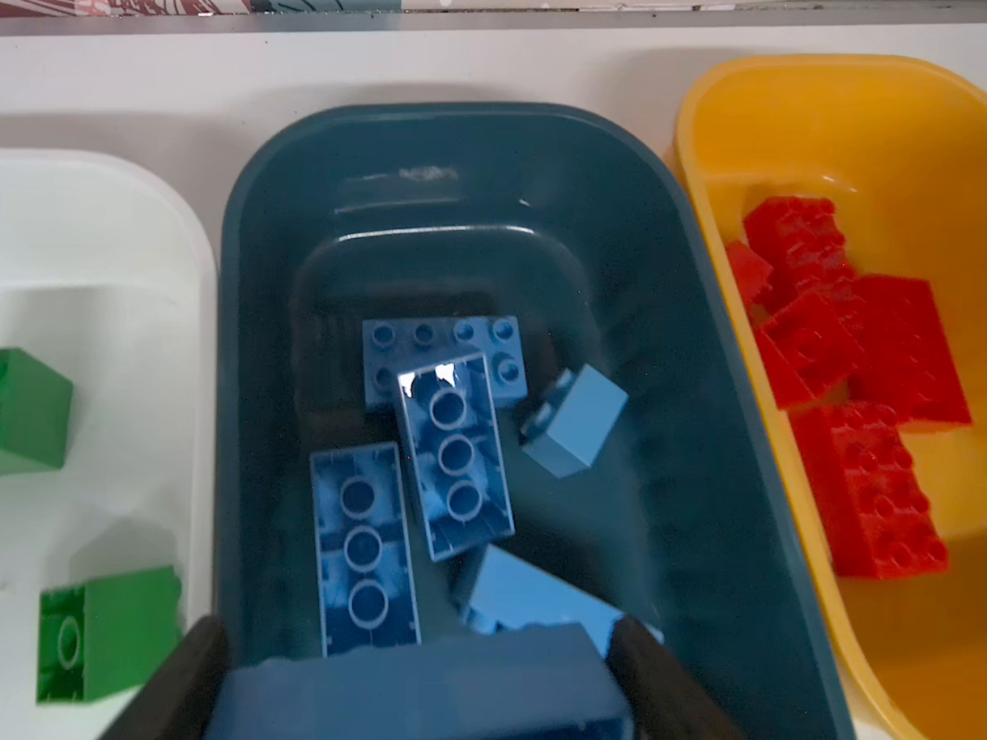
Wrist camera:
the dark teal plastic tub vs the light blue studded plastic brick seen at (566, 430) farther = the dark teal plastic tub
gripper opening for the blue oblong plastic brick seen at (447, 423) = 1.3 in
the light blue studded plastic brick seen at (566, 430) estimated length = 1.6 in
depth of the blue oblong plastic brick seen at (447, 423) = 7.4 in
